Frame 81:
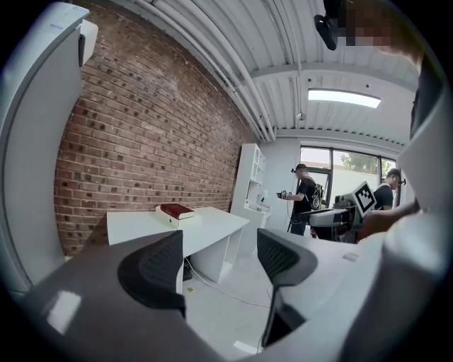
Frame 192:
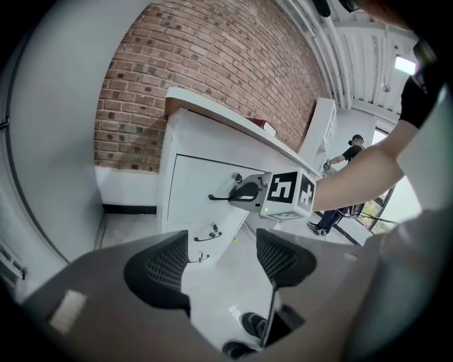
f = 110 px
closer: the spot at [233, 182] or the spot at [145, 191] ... The spot at [233, 182].
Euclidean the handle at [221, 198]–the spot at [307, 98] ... 1.8 metres.
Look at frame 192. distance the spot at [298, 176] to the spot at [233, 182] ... 0.2 metres.
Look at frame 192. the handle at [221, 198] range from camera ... 0.3 metres.
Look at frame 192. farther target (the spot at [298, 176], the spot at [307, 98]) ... The spot at [307, 98].
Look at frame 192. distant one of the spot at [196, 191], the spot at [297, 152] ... The spot at [297, 152].
